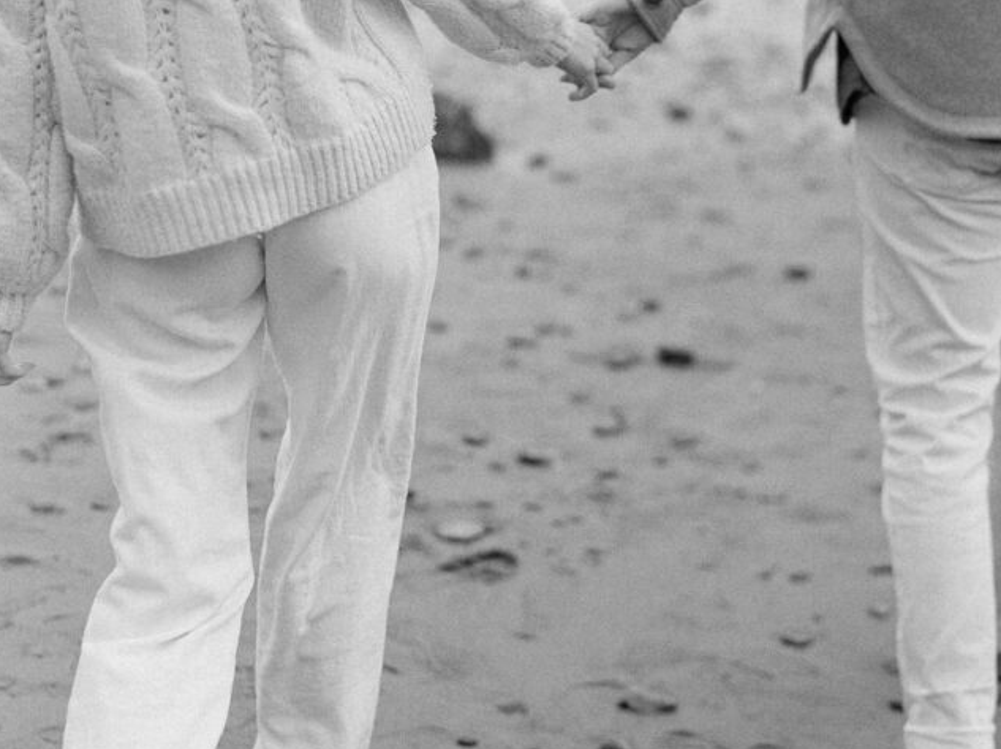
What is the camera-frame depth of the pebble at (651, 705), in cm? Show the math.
Opposite edges: (618, 699), (676, 711)
Physical size parallel to the image plane: about 10.5 cm
Size in the image = sqrt((676 - 618)^2 + (711 - 699)^2) = 59 px
Focal length: about 1930 px
Distance from the camera = focal length * physical size / size in the image = 1930 * 10.5 / 59 = 343.5 cm
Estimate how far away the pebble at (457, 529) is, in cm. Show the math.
Opposite edges: (433, 532), (487, 532)
Physical size parallel to the image plane: about 11.3 cm
Size in the image = 487 - 433 = 54 px
Distance from the camera = focal length * physical size / size in the image = 1930 * 11.3 / 54 = 403.9 cm
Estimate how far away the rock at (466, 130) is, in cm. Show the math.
Opposite edges: (449, 95), (449, 165)
Physical size parallel to the image plane: about 23.6 cm
Size in the image = 165 - 95 = 70 px
Distance from the camera = focal length * physical size / size in the image = 1930 * 23.6 / 70 = 650.7 cm
